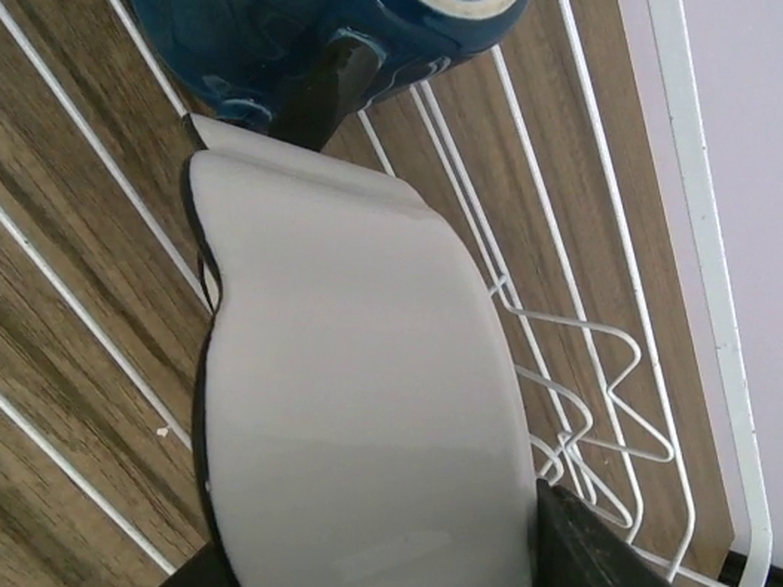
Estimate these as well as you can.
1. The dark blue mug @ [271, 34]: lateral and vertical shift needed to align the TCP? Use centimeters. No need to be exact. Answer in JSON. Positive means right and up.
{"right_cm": -3, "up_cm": 7}
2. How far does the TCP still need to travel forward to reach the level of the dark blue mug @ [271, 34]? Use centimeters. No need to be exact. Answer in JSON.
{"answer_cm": 8}
